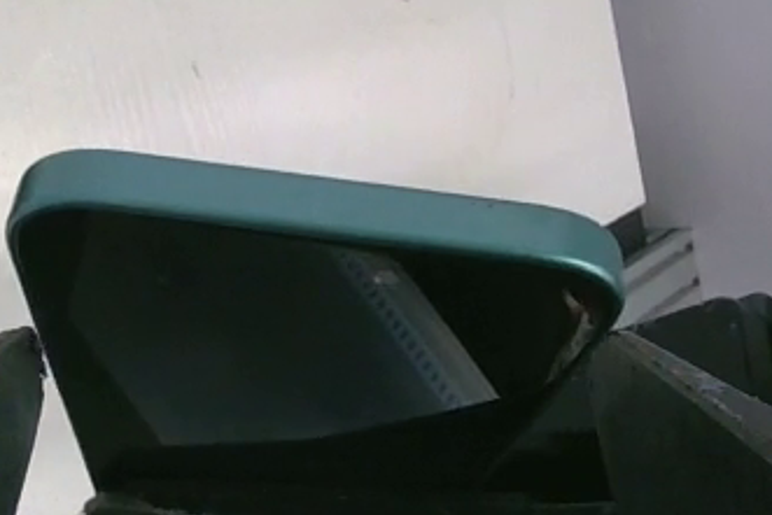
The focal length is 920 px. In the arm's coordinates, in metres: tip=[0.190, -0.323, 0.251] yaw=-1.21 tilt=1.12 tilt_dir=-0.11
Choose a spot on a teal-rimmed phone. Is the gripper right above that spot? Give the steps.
Teal-rimmed phone: at (218, 301)
Spot straight below the gripper: (316, 350)
Gap right in the picture ≈ -0.030 m
Gap up in the picture ≈ 0.008 m
Picture right, in the arm's axes = (cos(yaw), sin(yaw)) = (cos(-1.21), sin(-1.21)) = (0.353, -0.936)
Picture up, in the arm's axes = (-sin(yaw), cos(yaw)) = (0.936, 0.353)
Move = gap right × picture right + gap up × picture up = -0.030 × (0.353, -0.936) + 0.008 × (0.936, 0.353) = (-0.003, 0.031) m
New position = tip + move = (0.190, -0.323) + (-0.003, 0.031) = (0.187, -0.292) m
Length of the move = √((-0.003)² + 0.031²) = 0.031 m
Lined up (within 0.02 m)? 0.031 ≥ 0.02, so no
